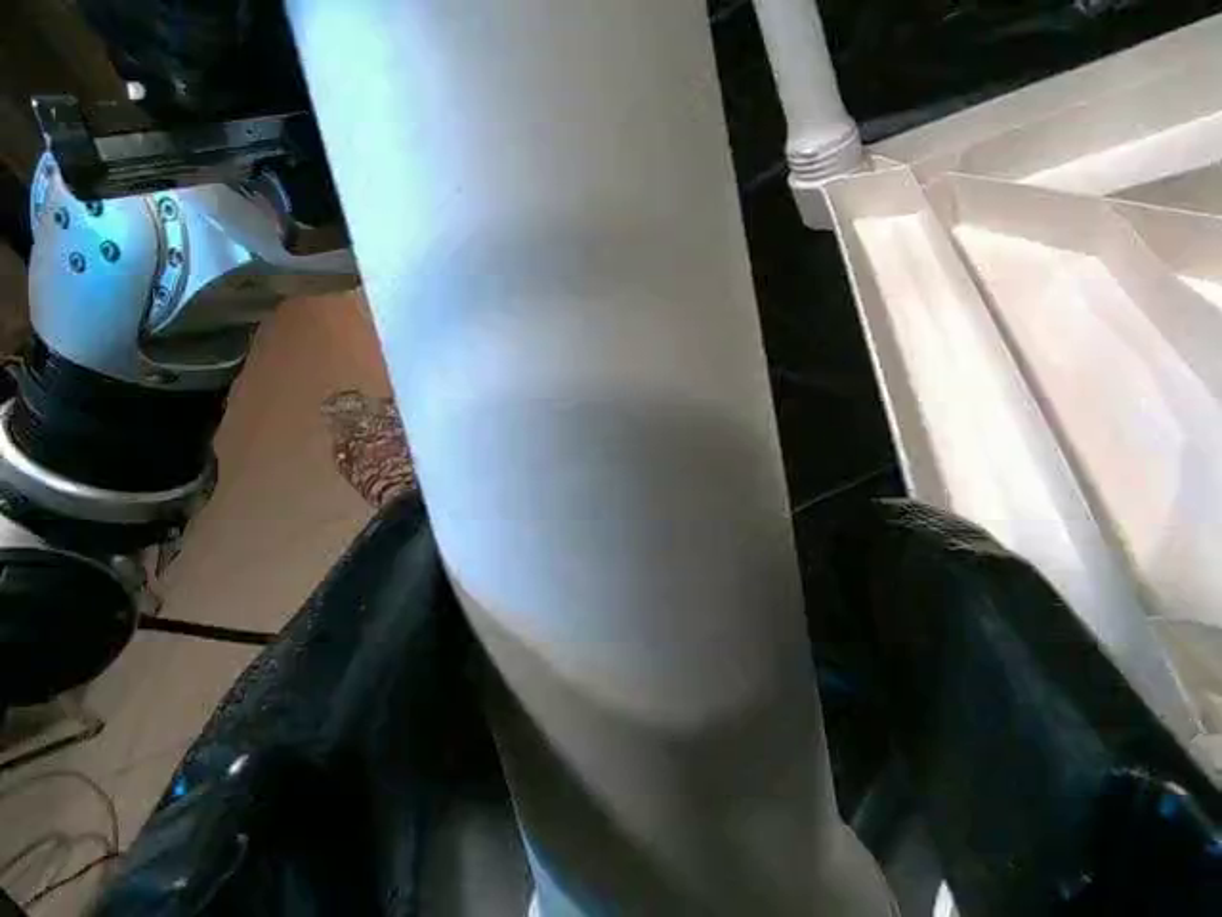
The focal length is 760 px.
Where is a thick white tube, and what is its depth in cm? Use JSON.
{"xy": [527, 153], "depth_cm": 6.6}
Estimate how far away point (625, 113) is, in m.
0.068
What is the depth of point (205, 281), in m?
0.239
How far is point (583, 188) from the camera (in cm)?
6.7
